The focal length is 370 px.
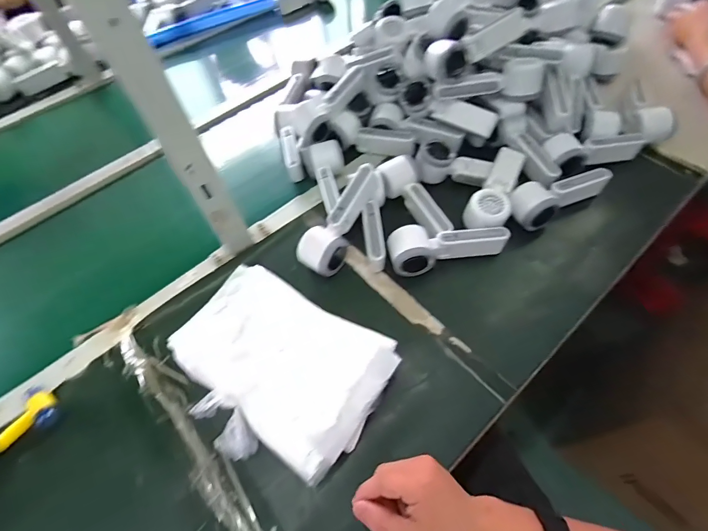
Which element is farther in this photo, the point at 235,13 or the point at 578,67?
the point at 235,13

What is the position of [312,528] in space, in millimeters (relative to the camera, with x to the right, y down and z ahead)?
(-43, 275, 390)

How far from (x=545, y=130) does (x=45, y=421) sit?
85.1 centimetres

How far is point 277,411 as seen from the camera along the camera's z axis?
0.396m

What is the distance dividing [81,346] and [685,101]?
1.148 m

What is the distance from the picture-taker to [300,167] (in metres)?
0.662

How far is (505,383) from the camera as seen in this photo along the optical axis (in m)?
0.456

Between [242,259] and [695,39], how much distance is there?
996mm

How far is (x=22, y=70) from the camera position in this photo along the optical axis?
0.868m

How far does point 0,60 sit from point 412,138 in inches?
38.93

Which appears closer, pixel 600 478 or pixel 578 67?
pixel 578 67

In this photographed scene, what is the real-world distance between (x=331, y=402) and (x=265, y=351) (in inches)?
3.71

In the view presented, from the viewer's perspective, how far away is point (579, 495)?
3.255 ft

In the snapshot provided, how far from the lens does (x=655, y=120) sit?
0.618 m

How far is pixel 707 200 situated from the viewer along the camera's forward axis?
2.821 feet

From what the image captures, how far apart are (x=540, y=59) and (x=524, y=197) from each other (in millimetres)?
231

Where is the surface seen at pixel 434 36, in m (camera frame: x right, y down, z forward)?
(0.137, -0.392, 0.637)

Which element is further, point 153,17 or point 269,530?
point 153,17

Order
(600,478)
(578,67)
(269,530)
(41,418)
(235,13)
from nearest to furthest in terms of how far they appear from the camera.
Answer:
(269,530)
(41,418)
(578,67)
(600,478)
(235,13)

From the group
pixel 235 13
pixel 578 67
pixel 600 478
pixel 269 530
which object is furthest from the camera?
pixel 235 13

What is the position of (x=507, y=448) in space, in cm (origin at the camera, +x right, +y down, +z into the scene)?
(23.2, 27.7, 56.4)

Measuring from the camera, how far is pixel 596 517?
957 mm

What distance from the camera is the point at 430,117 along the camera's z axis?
0.655 m
